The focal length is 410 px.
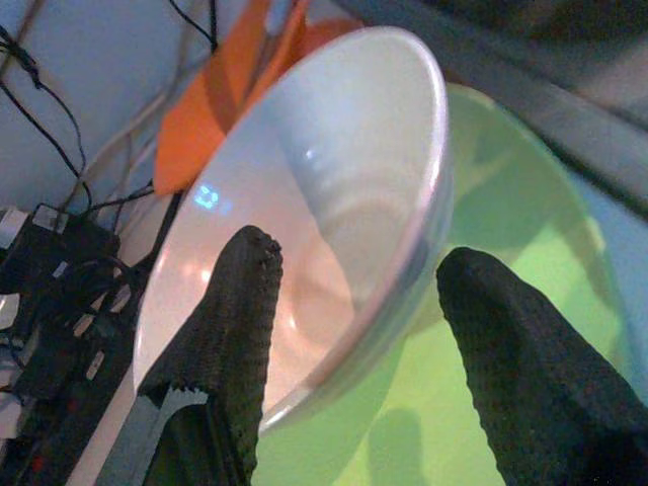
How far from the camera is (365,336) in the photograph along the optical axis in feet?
0.309

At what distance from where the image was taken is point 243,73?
356 millimetres

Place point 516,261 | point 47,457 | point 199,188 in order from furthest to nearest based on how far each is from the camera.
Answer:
point 47,457 > point 199,188 > point 516,261

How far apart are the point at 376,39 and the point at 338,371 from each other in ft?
0.355

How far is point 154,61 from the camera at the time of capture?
1.436 feet

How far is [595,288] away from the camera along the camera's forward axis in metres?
0.125

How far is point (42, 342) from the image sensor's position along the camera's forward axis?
338 mm

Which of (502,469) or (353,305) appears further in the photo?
(353,305)

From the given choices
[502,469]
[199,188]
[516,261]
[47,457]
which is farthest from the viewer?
[47,457]

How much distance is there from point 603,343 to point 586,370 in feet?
0.224

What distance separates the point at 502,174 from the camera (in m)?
0.162

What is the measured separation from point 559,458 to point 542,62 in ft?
0.611

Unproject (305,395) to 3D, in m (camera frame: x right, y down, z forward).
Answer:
(-0.005, 0.036, 0.100)

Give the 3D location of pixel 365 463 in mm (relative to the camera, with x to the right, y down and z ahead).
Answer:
(15, 82, 155)

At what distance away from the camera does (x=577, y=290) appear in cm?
12.8

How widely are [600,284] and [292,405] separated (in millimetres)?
101

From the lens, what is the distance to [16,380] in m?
0.330

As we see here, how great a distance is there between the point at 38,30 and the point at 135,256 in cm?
24.1

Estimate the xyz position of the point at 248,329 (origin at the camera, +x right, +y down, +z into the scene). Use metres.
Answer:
(-0.014, 0.015, 0.074)

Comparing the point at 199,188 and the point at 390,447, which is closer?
the point at 390,447

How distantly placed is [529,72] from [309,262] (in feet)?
0.452

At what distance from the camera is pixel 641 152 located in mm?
139

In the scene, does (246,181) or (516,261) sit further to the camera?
(246,181)
